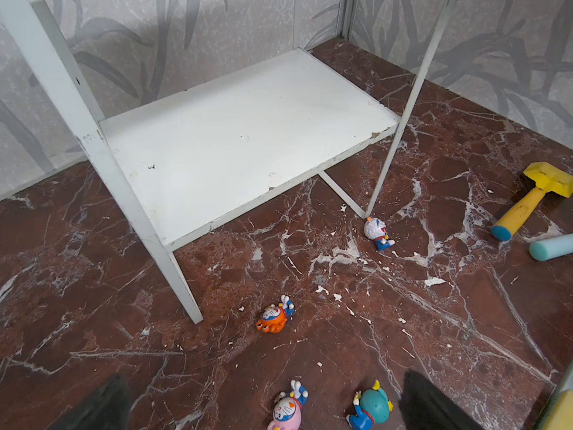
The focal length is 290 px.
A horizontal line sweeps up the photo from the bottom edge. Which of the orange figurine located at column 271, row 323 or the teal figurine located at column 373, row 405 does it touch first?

The teal figurine

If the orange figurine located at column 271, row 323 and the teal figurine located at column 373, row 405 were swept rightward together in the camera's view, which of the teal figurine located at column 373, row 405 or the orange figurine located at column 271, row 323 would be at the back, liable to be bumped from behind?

The orange figurine

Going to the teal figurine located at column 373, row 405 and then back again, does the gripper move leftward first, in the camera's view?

No

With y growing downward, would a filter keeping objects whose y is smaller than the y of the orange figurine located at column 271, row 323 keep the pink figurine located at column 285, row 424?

No

